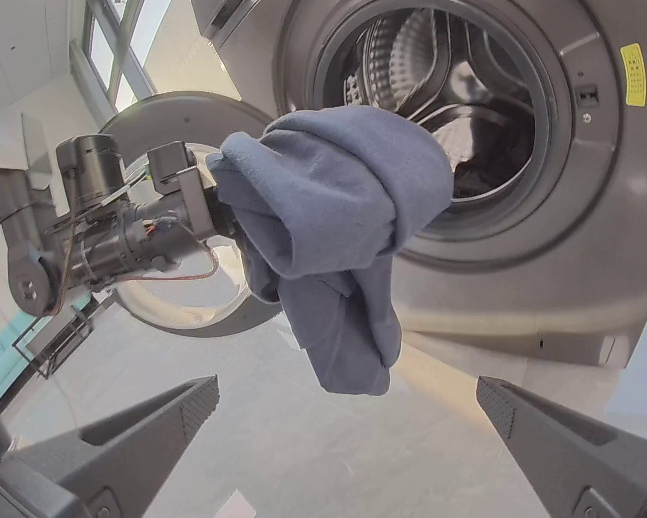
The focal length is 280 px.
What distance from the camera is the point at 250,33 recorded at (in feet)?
1.111

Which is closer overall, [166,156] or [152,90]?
[166,156]

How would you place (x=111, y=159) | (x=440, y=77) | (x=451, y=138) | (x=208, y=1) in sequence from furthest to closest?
(x=451, y=138) → (x=440, y=77) → (x=208, y=1) → (x=111, y=159)

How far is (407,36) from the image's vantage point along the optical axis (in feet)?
1.472

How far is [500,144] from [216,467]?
3.071 feet

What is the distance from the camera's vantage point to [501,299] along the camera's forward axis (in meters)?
0.388

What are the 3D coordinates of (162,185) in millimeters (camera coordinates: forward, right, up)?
(202, -130, 57)

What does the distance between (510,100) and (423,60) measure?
0.191 meters

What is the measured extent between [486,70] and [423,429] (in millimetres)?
681

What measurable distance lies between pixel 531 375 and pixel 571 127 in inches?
17.26

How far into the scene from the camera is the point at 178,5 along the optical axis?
1180mm

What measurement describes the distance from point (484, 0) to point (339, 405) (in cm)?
71.3

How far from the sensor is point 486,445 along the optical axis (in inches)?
14.53

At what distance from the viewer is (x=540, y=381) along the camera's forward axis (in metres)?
0.396

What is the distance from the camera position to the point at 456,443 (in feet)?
1.317

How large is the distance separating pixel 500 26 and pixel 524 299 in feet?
1.182

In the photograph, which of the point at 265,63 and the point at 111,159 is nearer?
the point at 111,159

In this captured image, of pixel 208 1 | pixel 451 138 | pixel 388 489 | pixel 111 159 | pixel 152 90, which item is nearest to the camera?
pixel 111 159

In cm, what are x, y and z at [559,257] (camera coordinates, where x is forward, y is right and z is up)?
(28.0, 29.7, -0.3)

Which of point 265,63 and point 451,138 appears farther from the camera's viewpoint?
point 451,138

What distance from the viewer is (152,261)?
0.655ft

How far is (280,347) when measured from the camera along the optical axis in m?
0.852

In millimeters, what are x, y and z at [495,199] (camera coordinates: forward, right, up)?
(339, 239, 81)
